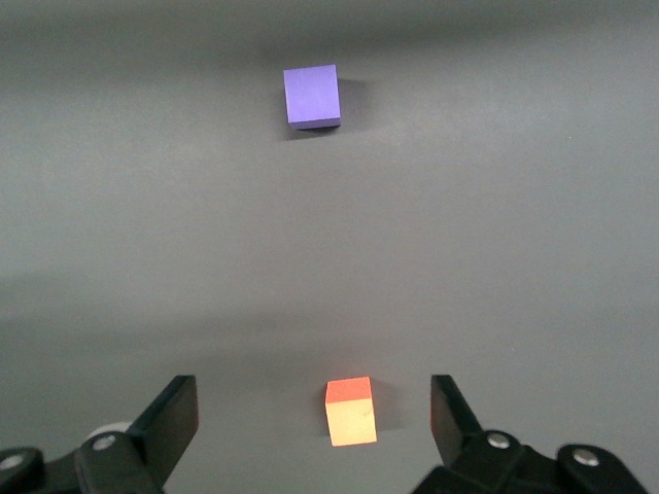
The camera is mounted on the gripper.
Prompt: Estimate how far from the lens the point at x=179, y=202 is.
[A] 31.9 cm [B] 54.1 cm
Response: B

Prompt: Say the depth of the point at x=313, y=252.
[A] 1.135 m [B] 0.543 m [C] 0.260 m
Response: B

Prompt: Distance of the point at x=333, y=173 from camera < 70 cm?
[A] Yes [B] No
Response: A

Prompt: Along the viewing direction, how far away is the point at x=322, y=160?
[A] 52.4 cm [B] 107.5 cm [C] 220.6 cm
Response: A

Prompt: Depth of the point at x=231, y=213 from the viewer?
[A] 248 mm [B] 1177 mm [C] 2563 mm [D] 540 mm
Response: D

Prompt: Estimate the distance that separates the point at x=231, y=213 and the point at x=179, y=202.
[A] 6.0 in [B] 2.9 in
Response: B

